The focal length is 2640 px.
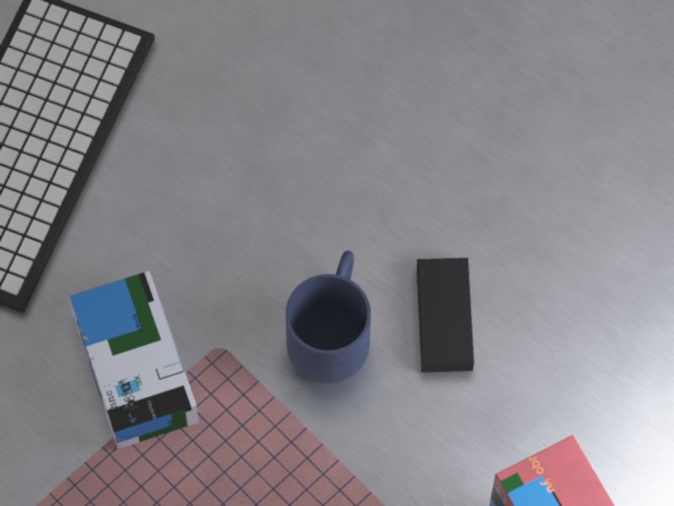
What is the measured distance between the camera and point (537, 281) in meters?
2.413

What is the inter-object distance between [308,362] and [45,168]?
1.039 feet

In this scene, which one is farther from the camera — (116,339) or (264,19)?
(264,19)

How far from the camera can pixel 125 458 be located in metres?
2.344

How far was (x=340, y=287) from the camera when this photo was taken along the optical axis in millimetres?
2350

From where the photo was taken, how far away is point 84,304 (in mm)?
2350

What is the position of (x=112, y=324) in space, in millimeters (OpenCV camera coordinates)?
(-199, 63, 2343)

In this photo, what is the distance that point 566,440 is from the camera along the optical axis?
2.141 m

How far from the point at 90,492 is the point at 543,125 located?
1.793 ft

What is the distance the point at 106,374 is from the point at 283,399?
0.533 ft

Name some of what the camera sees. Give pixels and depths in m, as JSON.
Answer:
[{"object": "box", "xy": [445, 314], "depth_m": 2.375}]

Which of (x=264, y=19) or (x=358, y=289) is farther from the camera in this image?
(x=264, y=19)

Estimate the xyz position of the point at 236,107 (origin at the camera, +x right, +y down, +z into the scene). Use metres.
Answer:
(-0.094, -0.136, 2.480)

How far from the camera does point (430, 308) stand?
2.377 m

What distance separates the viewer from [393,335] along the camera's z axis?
2392 mm

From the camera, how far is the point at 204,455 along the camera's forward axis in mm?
2345

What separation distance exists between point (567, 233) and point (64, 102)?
1.583 feet
